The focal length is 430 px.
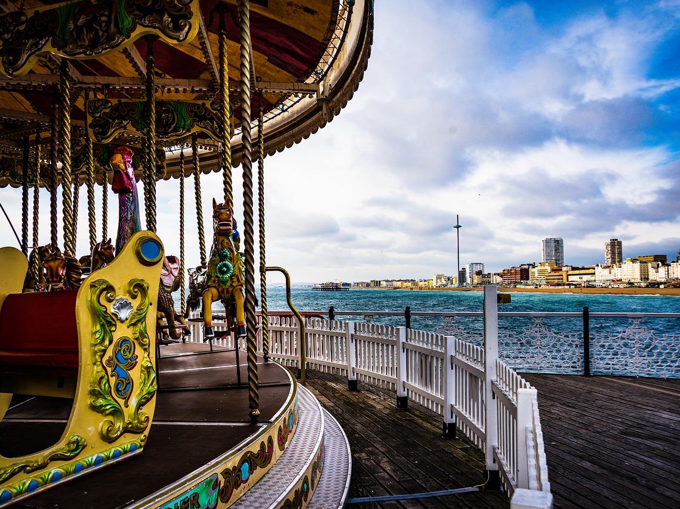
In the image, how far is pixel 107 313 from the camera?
82.1 inches

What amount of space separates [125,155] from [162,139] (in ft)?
8.75

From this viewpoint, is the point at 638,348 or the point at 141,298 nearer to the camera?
the point at 141,298

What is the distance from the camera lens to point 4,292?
2.95 meters

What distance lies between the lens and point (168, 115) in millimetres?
5682

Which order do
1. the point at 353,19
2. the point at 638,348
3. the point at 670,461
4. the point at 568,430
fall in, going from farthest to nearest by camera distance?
the point at 638,348
the point at 353,19
the point at 568,430
the point at 670,461

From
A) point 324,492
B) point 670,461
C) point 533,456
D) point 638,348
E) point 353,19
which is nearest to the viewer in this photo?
point 533,456

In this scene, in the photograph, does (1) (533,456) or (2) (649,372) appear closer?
(1) (533,456)

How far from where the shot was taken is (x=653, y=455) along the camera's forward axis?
3841 millimetres

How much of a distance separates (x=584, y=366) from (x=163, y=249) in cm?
756

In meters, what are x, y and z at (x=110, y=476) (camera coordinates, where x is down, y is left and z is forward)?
(1.00, 1.03, 1.93)

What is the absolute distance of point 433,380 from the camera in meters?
5.03

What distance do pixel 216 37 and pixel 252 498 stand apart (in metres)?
6.40

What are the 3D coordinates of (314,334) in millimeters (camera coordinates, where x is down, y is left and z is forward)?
(1469, 464, 7994)

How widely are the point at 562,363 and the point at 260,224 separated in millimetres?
6082

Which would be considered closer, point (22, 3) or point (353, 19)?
point (22, 3)

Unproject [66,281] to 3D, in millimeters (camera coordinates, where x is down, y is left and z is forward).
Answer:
(240, 2408, 3792)

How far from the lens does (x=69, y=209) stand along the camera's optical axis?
3928 millimetres

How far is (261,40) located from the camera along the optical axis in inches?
231

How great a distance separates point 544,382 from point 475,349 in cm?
376

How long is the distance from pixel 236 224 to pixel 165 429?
2323 millimetres

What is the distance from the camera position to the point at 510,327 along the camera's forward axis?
36.5m

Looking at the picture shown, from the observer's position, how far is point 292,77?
21.9 feet
